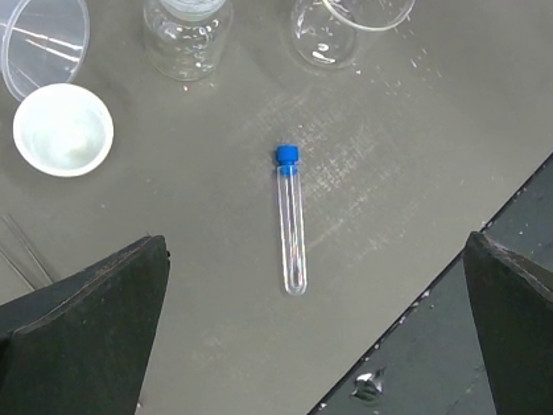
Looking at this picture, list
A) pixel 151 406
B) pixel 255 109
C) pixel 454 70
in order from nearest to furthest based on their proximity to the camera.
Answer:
pixel 151 406 → pixel 255 109 → pixel 454 70

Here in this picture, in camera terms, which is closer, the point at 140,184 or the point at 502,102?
the point at 140,184

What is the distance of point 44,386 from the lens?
88mm

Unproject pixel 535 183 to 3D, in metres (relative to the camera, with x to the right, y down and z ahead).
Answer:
(0.183, -0.017, 0.353)

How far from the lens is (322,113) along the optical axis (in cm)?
32.5

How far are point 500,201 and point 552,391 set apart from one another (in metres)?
0.278

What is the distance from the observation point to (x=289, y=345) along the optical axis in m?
0.307

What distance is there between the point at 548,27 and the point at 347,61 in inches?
6.62

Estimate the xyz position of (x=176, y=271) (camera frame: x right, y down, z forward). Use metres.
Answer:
(-0.056, 0.036, 0.297)

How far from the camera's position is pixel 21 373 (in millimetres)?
81

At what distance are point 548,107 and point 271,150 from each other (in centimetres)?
21.2

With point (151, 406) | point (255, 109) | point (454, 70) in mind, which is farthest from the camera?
point (454, 70)

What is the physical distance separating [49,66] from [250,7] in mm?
123

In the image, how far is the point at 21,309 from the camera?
9.5 cm

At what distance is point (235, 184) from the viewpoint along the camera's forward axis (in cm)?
30.9

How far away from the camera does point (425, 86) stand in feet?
1.123

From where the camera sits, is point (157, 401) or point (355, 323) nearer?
point (157, 401)

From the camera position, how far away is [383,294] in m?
0.322

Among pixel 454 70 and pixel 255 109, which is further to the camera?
pixel 454 70

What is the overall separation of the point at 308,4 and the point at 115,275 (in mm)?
245

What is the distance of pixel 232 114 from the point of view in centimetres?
31.2

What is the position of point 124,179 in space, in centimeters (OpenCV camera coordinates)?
(-8.5, -1.6, 29.6)

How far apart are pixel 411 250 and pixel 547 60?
183 millimetres
